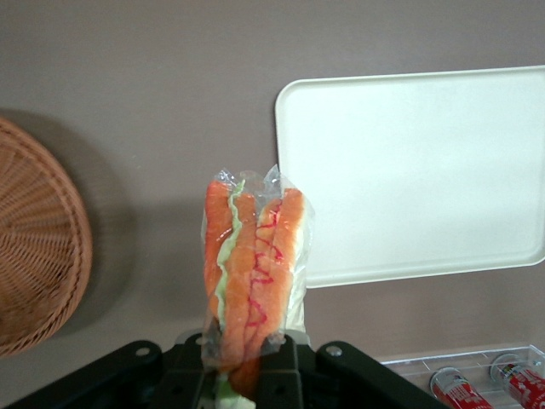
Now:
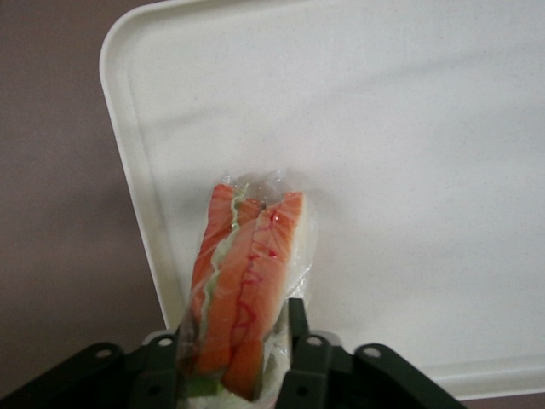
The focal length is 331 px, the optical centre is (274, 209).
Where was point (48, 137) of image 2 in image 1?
[235, 131]
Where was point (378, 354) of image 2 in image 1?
on the gripper
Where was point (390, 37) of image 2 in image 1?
[401, 104]
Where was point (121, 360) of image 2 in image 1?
on the gripper
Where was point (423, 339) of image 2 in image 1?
[404, 248]
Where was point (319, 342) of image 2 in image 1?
on the gripper
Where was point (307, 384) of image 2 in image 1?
on the gripper
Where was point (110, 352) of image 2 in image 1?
on the gripper
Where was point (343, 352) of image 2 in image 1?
on the gripper
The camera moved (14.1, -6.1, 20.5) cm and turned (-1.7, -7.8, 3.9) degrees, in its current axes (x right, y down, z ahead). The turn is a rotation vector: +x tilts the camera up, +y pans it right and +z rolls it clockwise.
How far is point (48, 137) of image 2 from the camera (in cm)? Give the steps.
In image 1: (235, 131)
Lens distortion: small
Without the rotation = (235, 131) rotated by (1.7, 7.8, -3.9) degrees = (275, 123)
Disparity in x = 275 − 48 = 227 px
Pixels from centre = 275 − 274 = 1 px
Depth = (focal length × move right − pixels from centre × move ahead) / disparity = (331 × 14.1 − 1 × 20.5) / 227 = (4667.1 − 20.5) / 227 = 4646.6 / 227 = 20.5 cm
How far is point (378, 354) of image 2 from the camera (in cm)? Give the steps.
In image 1: it moves with the camera, so can't triangulate
Estimated depth ≈ 10.6 cm
